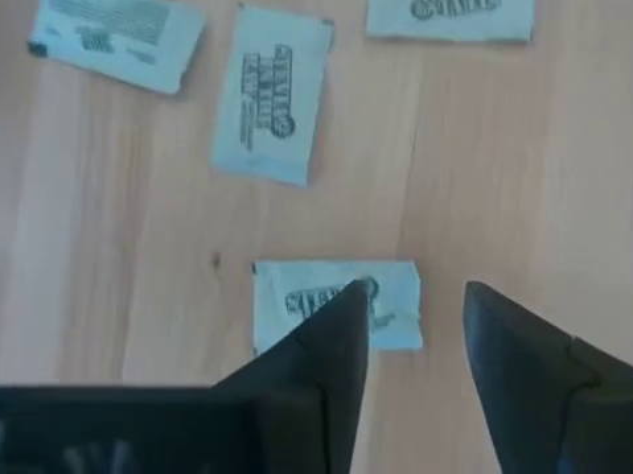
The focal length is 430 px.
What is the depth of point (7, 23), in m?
0.16
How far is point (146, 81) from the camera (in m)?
0.15
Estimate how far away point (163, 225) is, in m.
0.15
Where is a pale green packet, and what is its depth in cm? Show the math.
Pixel: (280, 38)
Edge pixels: (223, 87), (319, 103)
Size in the image = √((319 − 223)² + (103 − 87)²) = 97 px
Actual size ≈ 3.5 cm
Distance from the camera = focal length × actual size / size in the image = 430 × 3.5 / 97 = 15.5 cm
